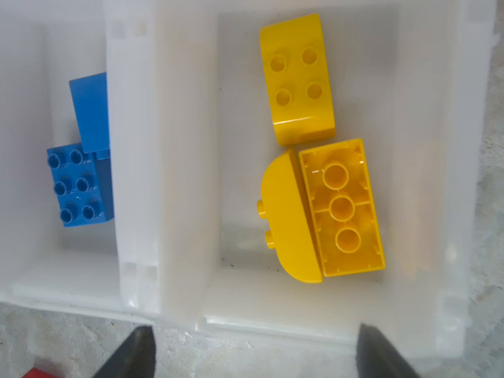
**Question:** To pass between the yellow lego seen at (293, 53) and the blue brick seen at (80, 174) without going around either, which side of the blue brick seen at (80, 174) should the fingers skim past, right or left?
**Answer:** right

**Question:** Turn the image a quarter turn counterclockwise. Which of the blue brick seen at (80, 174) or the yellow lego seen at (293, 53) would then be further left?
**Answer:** the yellow lego

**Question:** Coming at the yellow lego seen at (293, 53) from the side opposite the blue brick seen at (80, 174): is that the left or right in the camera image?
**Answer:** right

